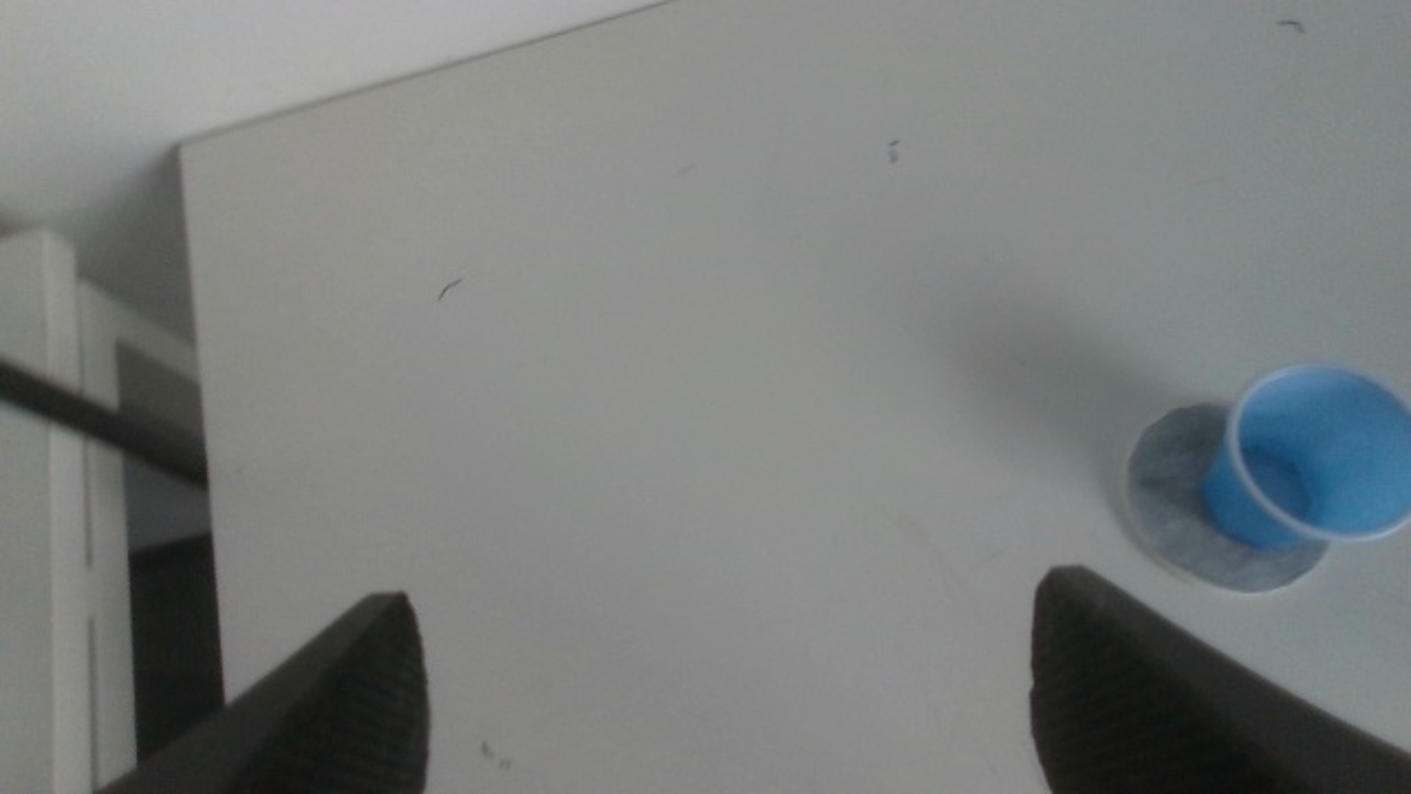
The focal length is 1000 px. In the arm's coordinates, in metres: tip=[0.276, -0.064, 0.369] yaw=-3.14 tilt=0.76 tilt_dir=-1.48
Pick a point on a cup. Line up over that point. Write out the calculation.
Cup: at (1306, 484)
Spot straight below the gripper: (793, 766)
Error right in the image: about 0.223 m
Error up in the image: about 0.106 m
Image right, in the arm's axes = (cos(yaw), sin(yaw)) = (cos(-3.14), sin(-3.14)) = (-1.000, -0.002)
Image up, in the arm's axes = (-sin(yaw), cos(yaw)) = (0.002, -1.000)
Move = error right * image right + error up * image up = 0.223 * (-1.000, -0.002) + 0.106 * (0.002, -1.000) = (-0.223, -0.106) m
Goal = tip + move = (0.276, -0.064) + (-0.223, -0.106) = (0.053, -0.170) m
Length of the move = sqrt((-0.223)^2 + (-0.106)^2) = 0.247 m
Lined up to begin with (within 0.02 m)? 0.247 >= 0.02, so no
